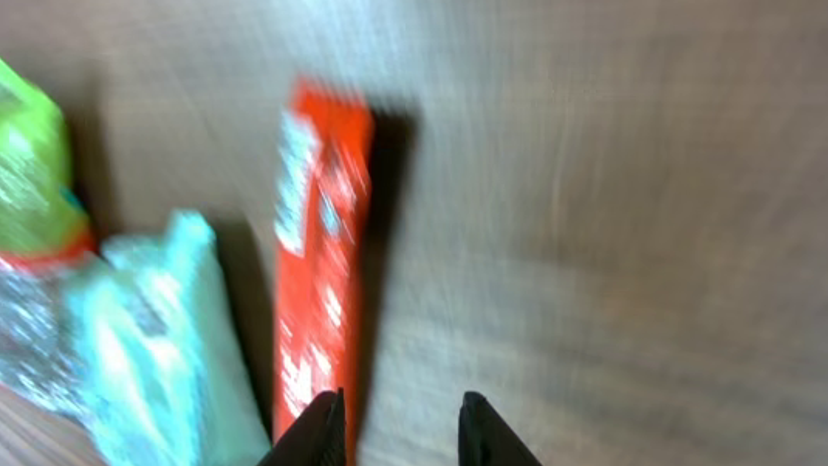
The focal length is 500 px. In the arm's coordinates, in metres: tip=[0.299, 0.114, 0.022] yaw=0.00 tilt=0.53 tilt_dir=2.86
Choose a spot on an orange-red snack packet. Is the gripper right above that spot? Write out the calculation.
Orange-red snack packet: pixel (324, 183)
Where the gripper would land: (472, 335)
Gap right in the picture: about -0.036 m
Gap up in the picture: about 0.036 m
Picture right, in the arm's axes = (cos(yaw), sin(yaw)) = (cos(0.00), sin(0.00)) = (1.000, 0.000)
Picture up, in the arm's axes = (-sin(yaw), cos(yaw)) = (0.000, 1.000)
Move = gap right * picture right + gap up * picture up = -0.036 * (1.000, 0.000) + 0.036 * (0.000, 1.000) = (-0.036, 0.036) m
New position = tip + move = (0.299, 0.114) + (-0.036, 0.036) = (0.263, 0.150) m
Distance to move = sqrt((-0.036)^2 + 0.036^2) = 0.051 m
Lined up (within 0.02 m)? 0.051 >= 0.02, so no
